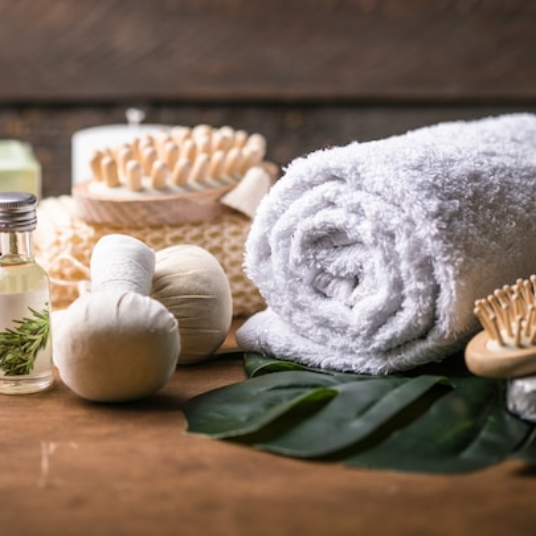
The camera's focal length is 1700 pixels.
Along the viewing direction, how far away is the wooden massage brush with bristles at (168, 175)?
42.8 in
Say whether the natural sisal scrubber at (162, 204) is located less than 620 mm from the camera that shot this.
no
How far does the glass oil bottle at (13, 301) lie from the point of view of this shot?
36.5 in
